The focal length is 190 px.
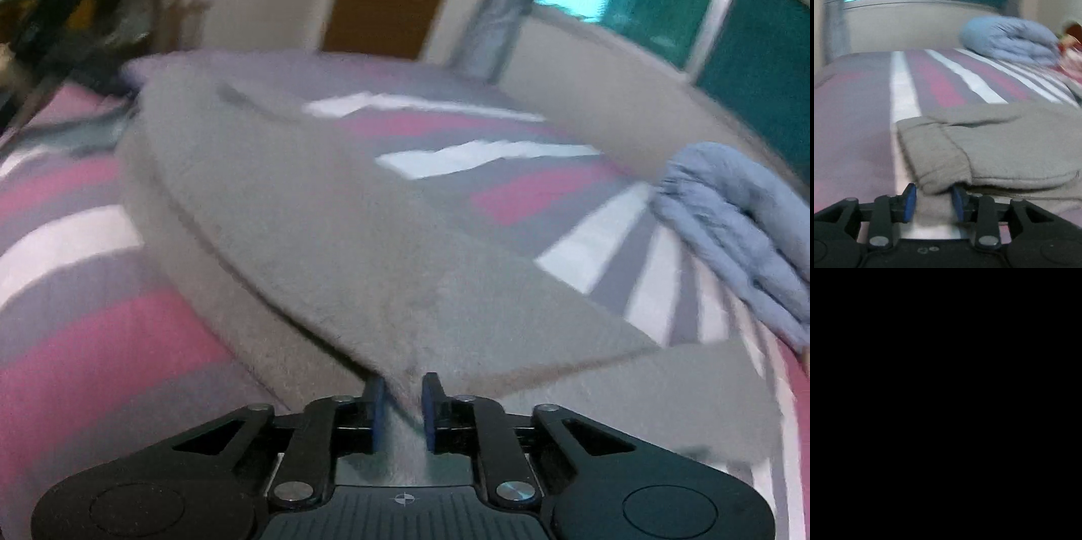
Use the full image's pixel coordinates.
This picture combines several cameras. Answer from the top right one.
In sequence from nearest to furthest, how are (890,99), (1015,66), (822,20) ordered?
(890,99) → (1015,66) → (822,20)

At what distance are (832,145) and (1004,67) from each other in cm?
73.6

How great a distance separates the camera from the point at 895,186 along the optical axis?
18.8 cm

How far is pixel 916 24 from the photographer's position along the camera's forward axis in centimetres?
145.8

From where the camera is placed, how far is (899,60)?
78.5 cm

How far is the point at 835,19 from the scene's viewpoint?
1.067 meters

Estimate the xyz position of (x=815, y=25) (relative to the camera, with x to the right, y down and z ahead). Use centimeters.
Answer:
(-113.8, -98.4, 110.4)

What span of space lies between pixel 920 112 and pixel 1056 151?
24.1 cm

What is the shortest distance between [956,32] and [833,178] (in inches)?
69.80

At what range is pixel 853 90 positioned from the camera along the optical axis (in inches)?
16.84

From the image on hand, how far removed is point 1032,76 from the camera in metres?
0.677

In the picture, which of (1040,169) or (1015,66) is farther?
(1015,66)

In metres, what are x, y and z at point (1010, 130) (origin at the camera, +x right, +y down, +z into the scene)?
(0.082, -0.005, 0.235)

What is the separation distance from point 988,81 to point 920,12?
135.2 centimetres

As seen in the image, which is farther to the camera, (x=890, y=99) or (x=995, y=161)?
(x=890, y=99)

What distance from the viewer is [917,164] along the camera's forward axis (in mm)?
164

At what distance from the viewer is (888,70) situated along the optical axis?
1.976 feet
